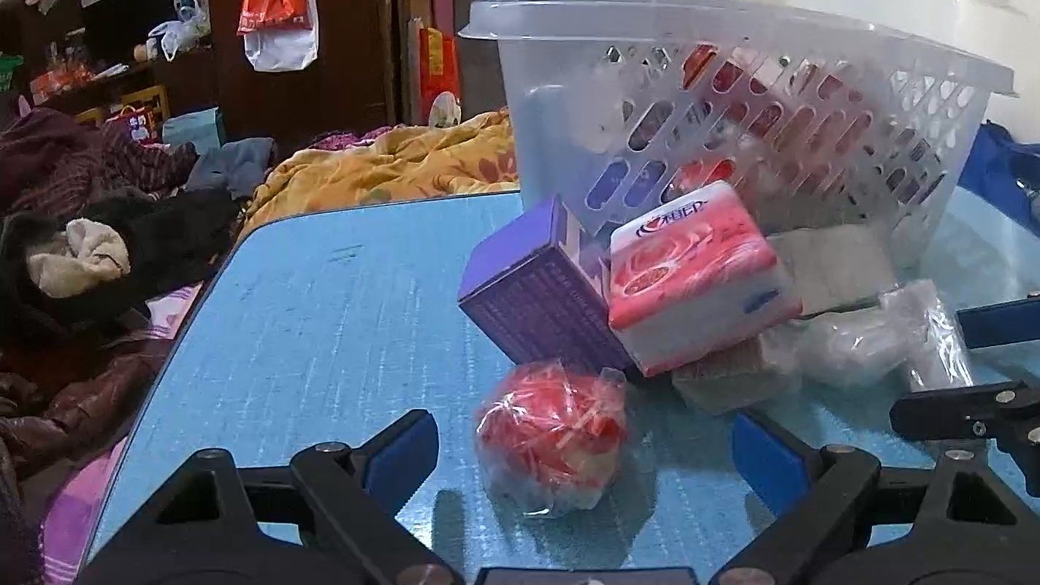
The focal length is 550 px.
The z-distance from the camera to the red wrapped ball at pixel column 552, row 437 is thirteen centimetres.
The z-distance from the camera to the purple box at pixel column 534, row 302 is seventeen centimetres.
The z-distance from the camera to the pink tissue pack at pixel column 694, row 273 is sixteen centimetres.
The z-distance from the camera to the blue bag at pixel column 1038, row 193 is fifty-four centimetres.
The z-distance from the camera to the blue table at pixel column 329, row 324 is twenty-three centimetres.
